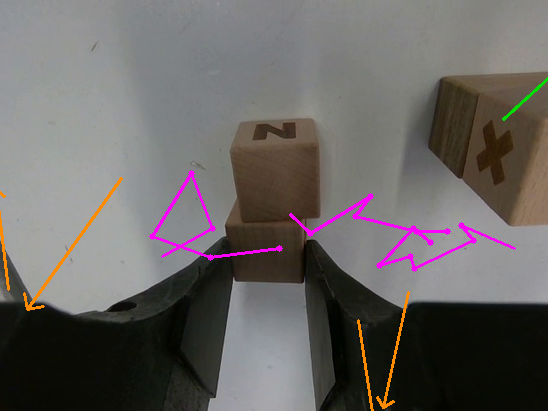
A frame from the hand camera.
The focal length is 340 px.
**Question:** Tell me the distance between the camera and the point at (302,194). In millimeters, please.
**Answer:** approximately 120 mm

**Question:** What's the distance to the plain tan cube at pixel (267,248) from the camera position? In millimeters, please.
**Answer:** approximately 132 mm

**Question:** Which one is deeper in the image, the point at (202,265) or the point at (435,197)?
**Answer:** the point at (435,197)

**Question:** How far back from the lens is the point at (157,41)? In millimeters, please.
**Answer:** approximately 124 mm

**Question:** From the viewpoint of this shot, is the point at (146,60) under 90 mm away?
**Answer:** no

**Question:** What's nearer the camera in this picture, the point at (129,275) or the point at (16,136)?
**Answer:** the point at (16,136)

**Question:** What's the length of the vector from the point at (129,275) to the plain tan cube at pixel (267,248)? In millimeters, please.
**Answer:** approximately 94 mm

